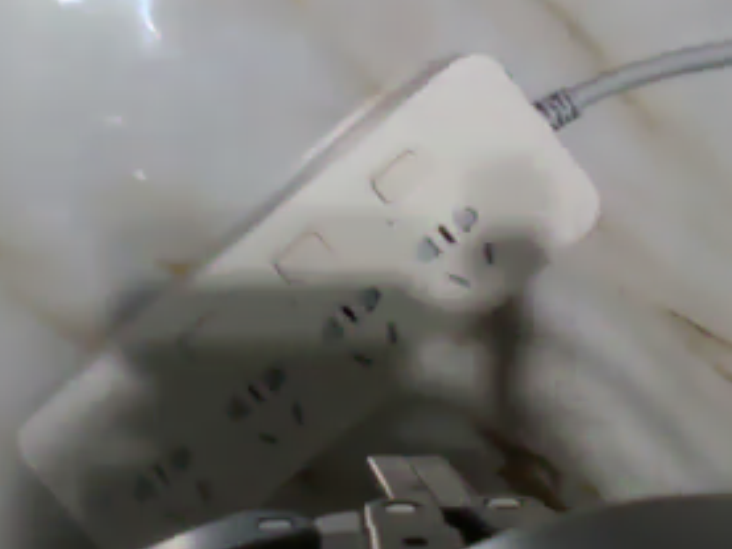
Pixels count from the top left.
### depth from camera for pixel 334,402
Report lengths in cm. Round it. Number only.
41

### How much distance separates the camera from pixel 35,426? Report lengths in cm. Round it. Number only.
40

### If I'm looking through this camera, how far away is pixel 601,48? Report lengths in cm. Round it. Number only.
44

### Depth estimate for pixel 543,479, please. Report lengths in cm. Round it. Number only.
46

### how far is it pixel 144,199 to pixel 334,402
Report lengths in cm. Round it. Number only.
10

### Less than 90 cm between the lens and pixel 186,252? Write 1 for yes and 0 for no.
1

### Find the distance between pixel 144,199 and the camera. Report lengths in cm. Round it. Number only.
42

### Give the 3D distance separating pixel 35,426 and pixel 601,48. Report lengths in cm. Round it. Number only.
24

